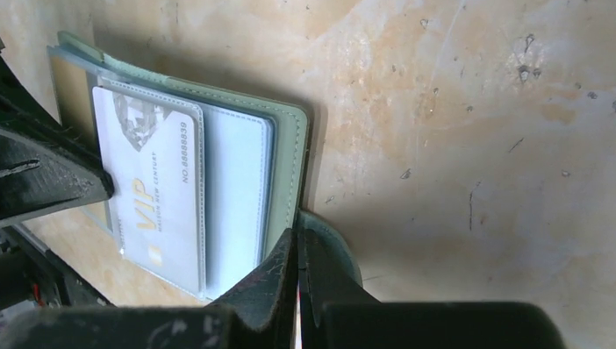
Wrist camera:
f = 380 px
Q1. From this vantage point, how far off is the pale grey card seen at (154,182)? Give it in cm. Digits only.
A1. 16.1

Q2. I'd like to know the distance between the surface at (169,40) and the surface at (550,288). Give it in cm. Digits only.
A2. 17.6

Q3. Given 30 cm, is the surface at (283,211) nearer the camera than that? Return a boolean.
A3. true

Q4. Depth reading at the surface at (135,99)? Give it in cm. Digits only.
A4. 14.8

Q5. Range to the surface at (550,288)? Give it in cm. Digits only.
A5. 10.1

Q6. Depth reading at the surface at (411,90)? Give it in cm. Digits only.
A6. 11.1

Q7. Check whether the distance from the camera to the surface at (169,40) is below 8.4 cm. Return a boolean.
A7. false

